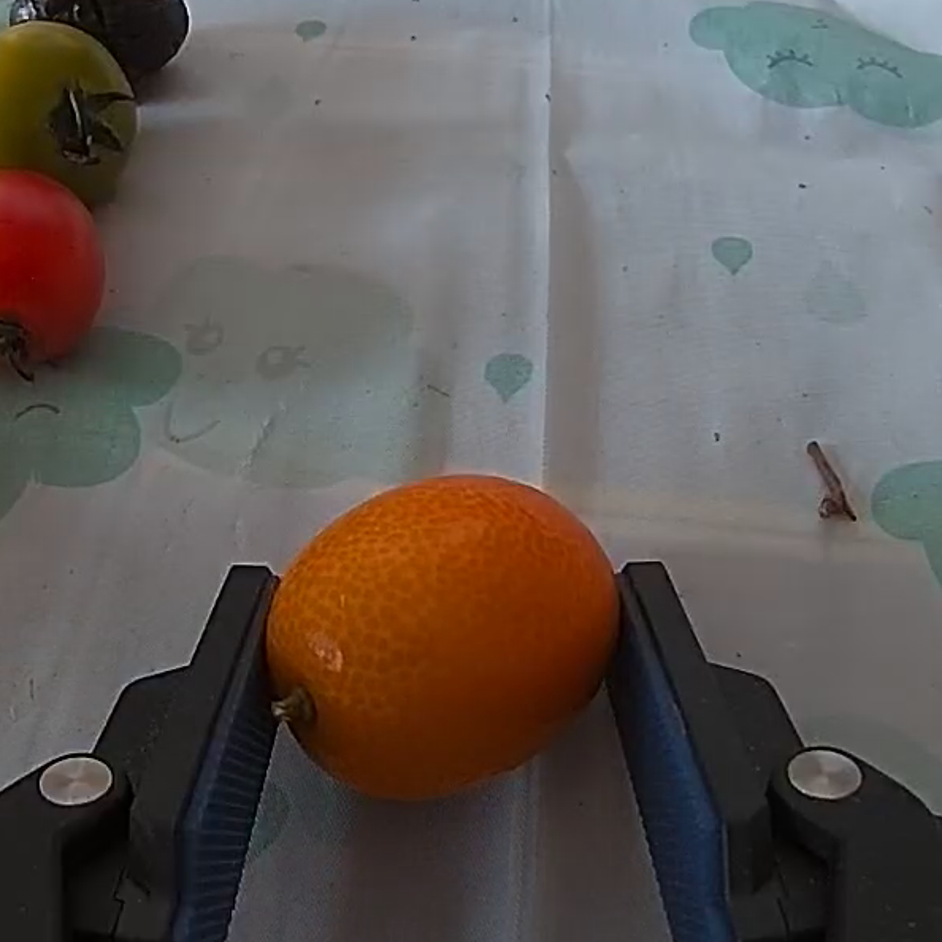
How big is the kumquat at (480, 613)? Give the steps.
Physical span ≈ 3.7 cm
Endpoints: (307, 700), (604, 552)
Span in pixels = sqrt((604 - 307)^2 + (700 - 552)^2) = 332 px
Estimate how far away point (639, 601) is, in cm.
10.8
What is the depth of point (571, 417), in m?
0.15
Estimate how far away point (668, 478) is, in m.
0.14
